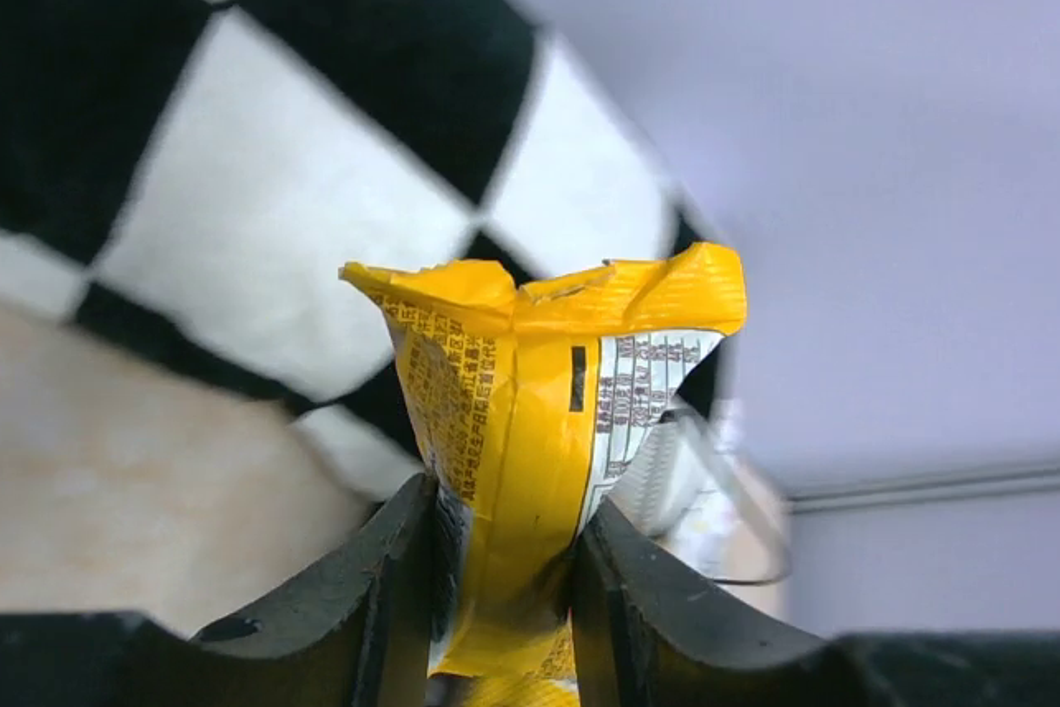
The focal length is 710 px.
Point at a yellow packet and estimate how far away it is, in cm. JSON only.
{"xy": [544, 365], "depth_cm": 10.5}
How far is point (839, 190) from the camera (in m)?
0.627
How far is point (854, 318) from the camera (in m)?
0.759
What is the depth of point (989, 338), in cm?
73.4
